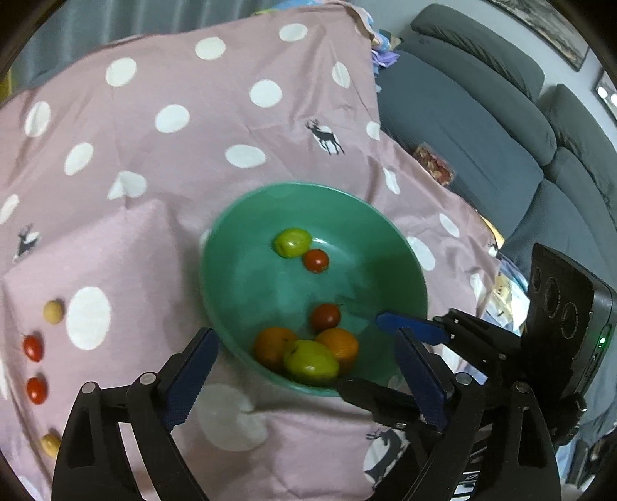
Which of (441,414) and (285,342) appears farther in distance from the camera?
(285,342)

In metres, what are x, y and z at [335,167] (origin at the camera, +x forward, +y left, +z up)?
(0.437, -0.057, 0.188)

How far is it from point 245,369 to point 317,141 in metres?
0.434

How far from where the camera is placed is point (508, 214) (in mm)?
495

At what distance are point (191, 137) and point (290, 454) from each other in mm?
475

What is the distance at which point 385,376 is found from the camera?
16.7cm

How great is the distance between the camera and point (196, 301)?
192 millimetres

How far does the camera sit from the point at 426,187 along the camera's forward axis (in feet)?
1.754

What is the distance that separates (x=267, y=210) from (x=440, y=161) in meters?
0.506

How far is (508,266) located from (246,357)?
789 millimetres

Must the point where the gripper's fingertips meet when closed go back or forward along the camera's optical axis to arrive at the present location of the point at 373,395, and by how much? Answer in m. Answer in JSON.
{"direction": "back", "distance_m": 0.030}

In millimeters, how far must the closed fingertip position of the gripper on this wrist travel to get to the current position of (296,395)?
98

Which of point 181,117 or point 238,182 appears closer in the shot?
point 238,182

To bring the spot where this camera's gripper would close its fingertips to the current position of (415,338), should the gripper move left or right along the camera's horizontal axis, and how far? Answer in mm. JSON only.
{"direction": "right", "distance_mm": 50}

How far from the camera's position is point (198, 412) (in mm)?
161

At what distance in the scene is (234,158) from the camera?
35.0cm

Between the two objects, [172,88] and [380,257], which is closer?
[380,257]

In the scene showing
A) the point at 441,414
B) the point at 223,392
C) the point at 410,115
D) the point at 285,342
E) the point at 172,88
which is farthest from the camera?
the point at 410,115

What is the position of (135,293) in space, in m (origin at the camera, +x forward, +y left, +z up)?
(0.198, 0.176, -0.031)

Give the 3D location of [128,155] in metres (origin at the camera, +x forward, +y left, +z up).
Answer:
(0.287, 0.302, 0.183)

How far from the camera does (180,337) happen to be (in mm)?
181

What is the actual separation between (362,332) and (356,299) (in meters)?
0.041

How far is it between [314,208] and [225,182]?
145 mm

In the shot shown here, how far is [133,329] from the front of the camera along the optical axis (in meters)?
0.183

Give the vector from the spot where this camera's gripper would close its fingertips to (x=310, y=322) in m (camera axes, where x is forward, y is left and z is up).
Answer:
(0.114, -0.004, -0.027)

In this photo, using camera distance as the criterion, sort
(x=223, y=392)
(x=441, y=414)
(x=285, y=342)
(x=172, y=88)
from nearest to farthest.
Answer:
(x=441, y=414) < (x=223, y=392) < (x=285, y=342) < (x=172, y=88)

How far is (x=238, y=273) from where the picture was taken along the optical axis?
0.243 metres
